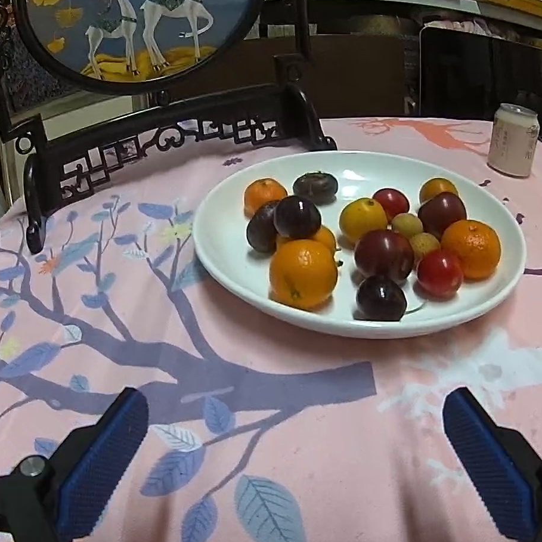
Suppose an object were set at the exact midpoint of the red tomato at column 437, row 271 and the dark cherry at column 295, row 214. Would it show up right of the red tomato at column 437, row 271 in the image?
no
Would nudging the red tomato at column 437, row 271 rightward in the camera's view give it more room from the dark cherry at column 295, row 214?
yes
